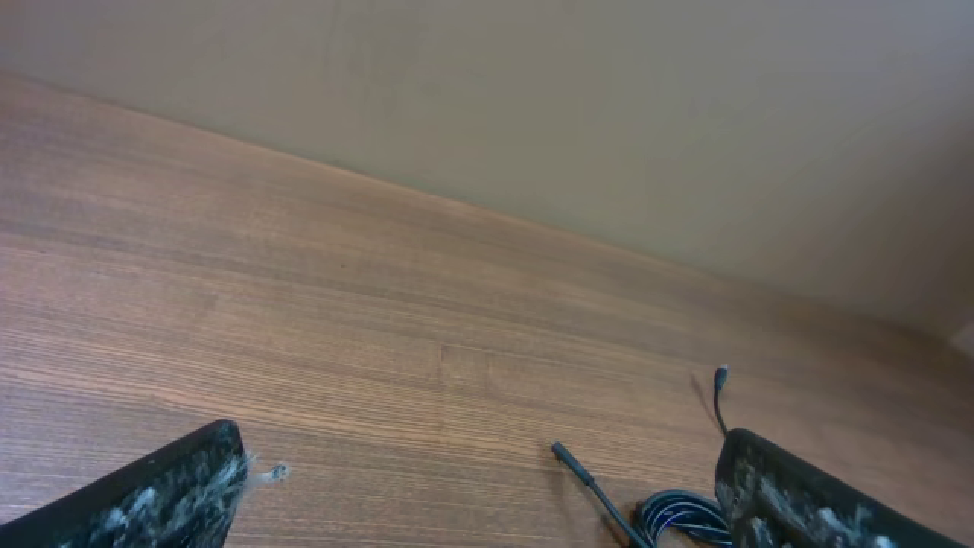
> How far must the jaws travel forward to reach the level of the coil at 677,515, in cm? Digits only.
14.1
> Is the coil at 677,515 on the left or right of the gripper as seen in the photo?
right
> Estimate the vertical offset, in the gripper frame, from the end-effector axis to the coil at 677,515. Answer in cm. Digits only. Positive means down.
20.0
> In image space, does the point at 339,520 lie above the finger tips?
no
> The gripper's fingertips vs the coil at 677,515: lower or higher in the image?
higher
